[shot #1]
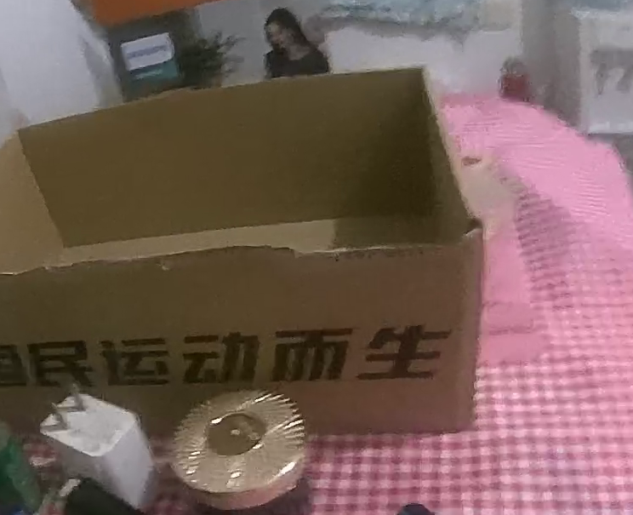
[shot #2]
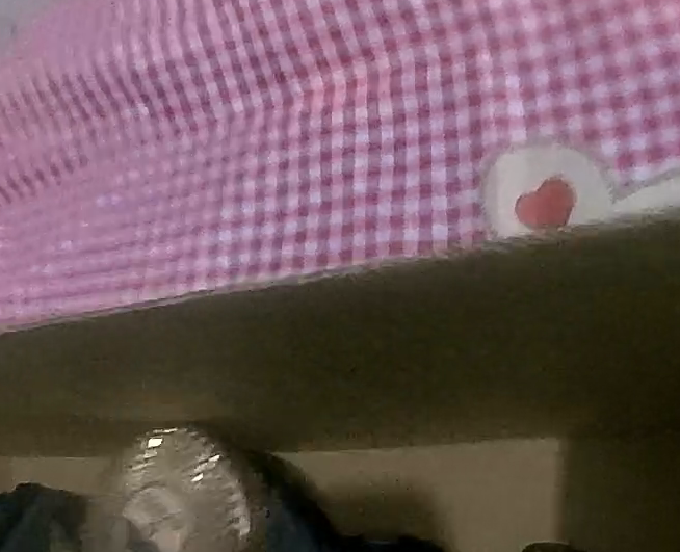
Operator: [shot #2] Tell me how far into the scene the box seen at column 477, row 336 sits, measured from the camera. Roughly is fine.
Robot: Approx. 13 cm.
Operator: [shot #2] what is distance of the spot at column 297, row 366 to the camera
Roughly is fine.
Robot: Approx. 15 cm.
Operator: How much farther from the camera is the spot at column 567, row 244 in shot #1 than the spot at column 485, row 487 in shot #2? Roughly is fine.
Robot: 20 cm.
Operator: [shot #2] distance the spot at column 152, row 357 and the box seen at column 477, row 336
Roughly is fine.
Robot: Approx. 6 cm.
